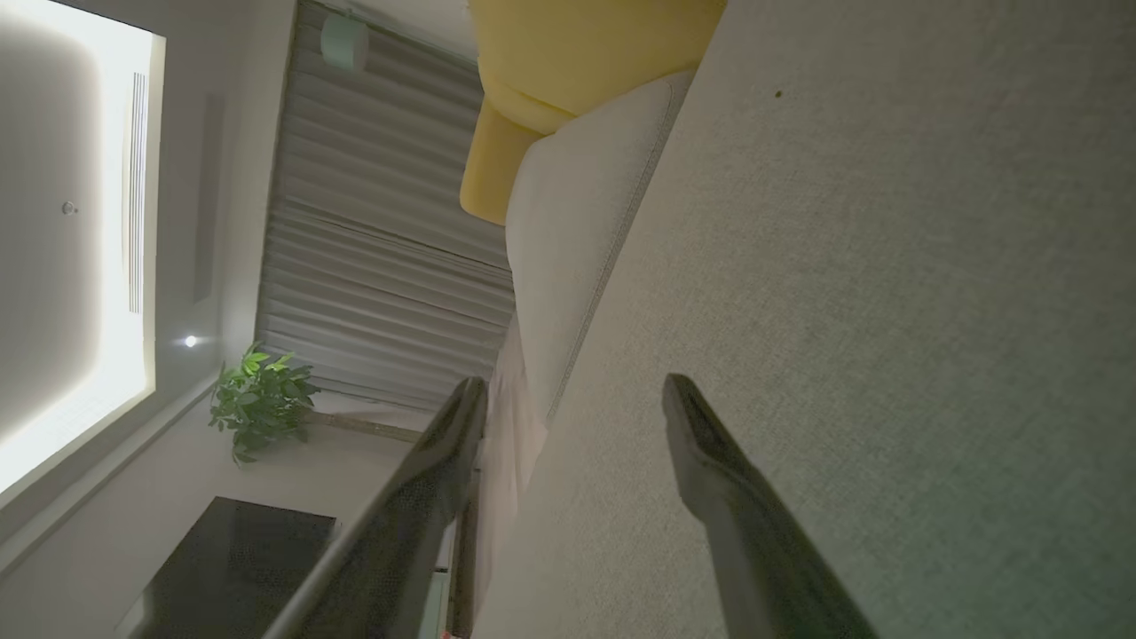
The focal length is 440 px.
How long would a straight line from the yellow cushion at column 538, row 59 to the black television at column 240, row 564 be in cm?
~280.5cm
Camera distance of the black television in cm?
~229.3cm
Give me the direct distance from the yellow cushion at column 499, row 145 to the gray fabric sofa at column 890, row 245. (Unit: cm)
~279.2cm
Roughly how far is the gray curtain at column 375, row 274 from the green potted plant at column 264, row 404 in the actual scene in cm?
~132.2cm
